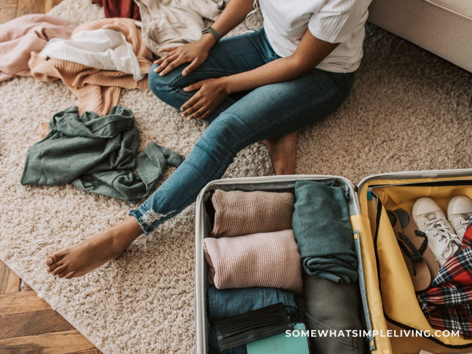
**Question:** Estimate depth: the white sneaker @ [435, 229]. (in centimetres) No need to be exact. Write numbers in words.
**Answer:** one hundred four centimetres

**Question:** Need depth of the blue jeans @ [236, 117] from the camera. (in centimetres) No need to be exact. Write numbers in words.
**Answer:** one hundred four centimetres

